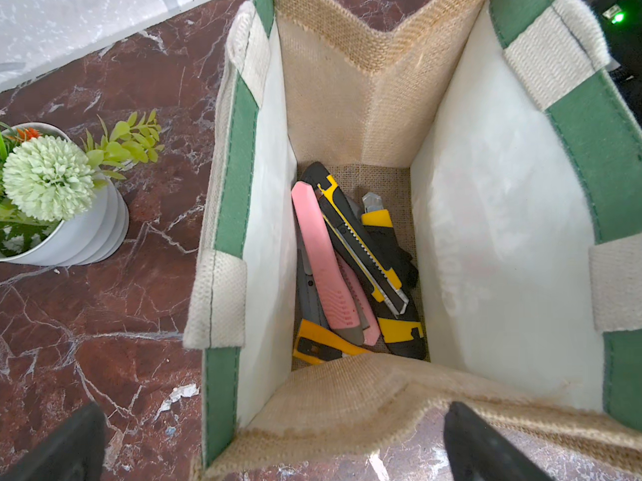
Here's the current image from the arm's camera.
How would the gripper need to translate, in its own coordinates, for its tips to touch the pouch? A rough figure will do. Right: 16 cm, up: 4 cm, forward: 8 cm.
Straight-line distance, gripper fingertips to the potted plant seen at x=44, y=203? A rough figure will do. Approx. 25 cm.
